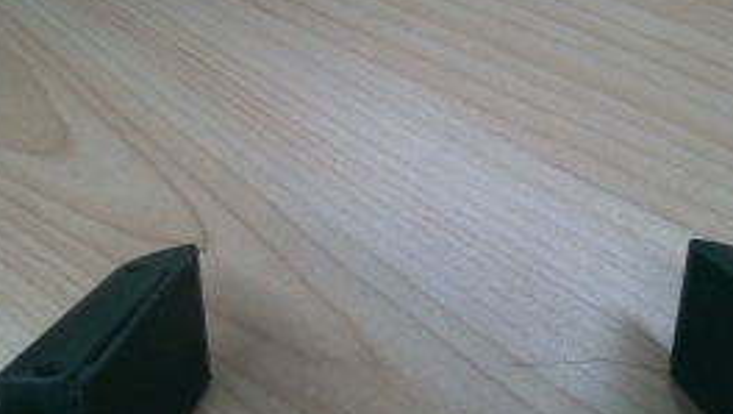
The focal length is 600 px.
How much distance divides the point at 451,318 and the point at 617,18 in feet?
0.288

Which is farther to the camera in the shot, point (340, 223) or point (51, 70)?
point (51, 70)

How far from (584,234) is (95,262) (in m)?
0.092

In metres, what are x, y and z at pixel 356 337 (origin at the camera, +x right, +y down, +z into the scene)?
(-0.002, 0.023, 0.104)

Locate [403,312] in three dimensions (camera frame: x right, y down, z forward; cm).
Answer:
(0.7, 1.9, 10.6)

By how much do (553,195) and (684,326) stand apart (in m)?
0.039

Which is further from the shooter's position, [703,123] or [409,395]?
[703,123]

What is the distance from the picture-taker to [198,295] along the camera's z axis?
3.40 inches

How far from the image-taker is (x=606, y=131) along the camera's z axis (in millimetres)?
125

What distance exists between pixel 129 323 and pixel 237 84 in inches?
3.08

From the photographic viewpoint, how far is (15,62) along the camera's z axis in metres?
0.141

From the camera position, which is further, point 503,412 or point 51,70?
point 51,70

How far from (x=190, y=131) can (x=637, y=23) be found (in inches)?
4.17

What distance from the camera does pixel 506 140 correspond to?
0.410 ft

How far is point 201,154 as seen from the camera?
0.125m

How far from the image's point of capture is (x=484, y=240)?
4.45 inches

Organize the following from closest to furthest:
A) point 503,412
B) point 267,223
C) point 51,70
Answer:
point 503,412
point 267,223
point 51,70

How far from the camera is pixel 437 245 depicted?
0.369 ft

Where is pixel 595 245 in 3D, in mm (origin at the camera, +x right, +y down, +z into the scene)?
(43, 7, 111)

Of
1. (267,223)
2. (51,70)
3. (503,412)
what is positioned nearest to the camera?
(503,412)

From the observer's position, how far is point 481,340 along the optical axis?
103mm

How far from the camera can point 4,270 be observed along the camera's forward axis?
113 mm

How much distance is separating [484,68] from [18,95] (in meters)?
0.103
